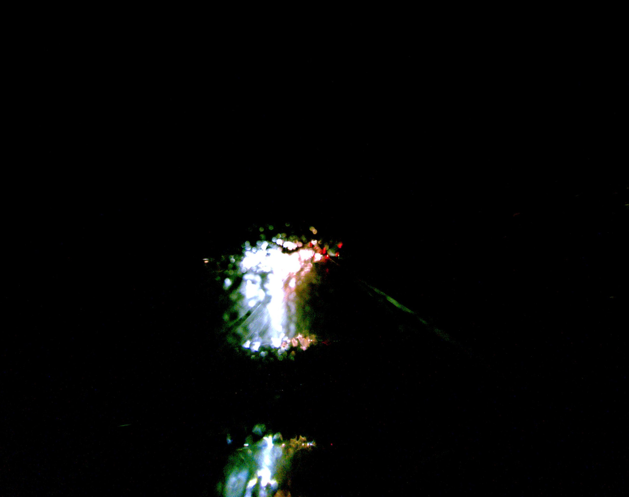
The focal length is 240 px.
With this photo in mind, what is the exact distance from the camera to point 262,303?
6.56m

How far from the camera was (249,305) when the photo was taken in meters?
6.54

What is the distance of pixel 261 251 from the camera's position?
15783 mm

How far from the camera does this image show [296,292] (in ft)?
26.9

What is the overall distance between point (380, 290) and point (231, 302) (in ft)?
15.8

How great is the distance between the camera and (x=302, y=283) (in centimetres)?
1021

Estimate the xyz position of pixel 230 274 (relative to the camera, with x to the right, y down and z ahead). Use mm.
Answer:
(-5401, 1648, 14328)

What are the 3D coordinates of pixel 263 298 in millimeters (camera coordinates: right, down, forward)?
(-1662, 1504, 7038)

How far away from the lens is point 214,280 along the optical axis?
11208mm

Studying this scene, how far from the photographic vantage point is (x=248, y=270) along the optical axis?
51.1 feet

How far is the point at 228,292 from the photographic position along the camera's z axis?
8.27 m

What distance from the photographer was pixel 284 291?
8467mm

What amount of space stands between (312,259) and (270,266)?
23.9 feet

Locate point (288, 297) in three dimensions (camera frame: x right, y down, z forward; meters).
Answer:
(-0.97, 1.58, 7.44)
